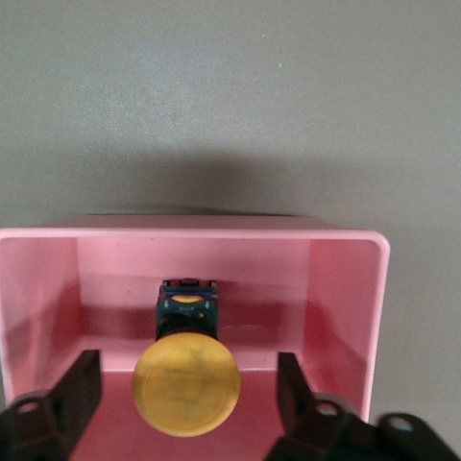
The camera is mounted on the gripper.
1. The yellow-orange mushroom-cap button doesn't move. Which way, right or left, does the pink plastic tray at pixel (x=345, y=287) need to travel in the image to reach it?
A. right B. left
B
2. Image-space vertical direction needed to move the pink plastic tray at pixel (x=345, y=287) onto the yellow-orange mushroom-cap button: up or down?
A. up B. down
B
